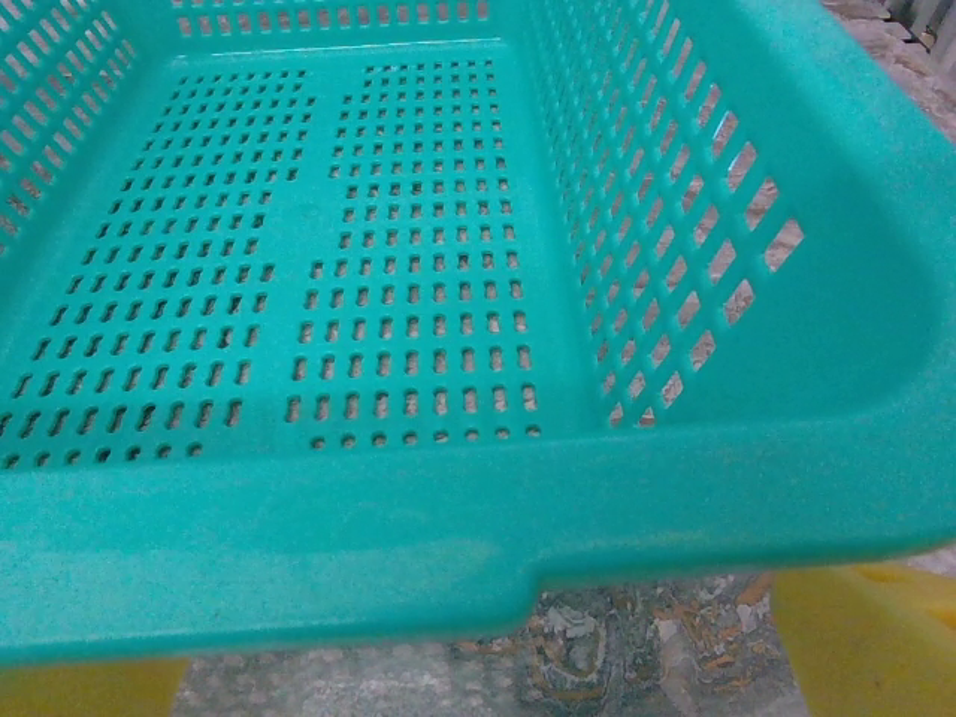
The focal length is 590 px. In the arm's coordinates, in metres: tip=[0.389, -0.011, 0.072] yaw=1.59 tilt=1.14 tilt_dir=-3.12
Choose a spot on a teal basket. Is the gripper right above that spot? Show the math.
Teal basket: at (420, 314)
Spot straight below the gripper: (486, 580)
Gap right in the picture ≈ -0.021 m
Gap up in the picture ≈ 0.104 m
Picture right, in the arm's axes = (cos(yaw), sin(yaw)) = (cos(1.59), sin(1.59)) = (-0.019, 1.000)
Picture up, in the arm's axes = (-sin(yaw), cos(yaw)) = (-1.000, -0.019)
Move = gap right × picture right + gap up × picture up = -0.021 × (-0.019, 1.000) + 0.104 × (-1.000, -0.019) = (-0.104, -0.023) m
Goal = tip + move = (0.389, -0.011) + (-0.104, -0.023) = (0.285, -0.034) m
Length of the move = √((-0.104)² + (-0.023)²) = 0.107 m
Lined up (within 0.02 m)? 0.107 ≥ 0.02, so no
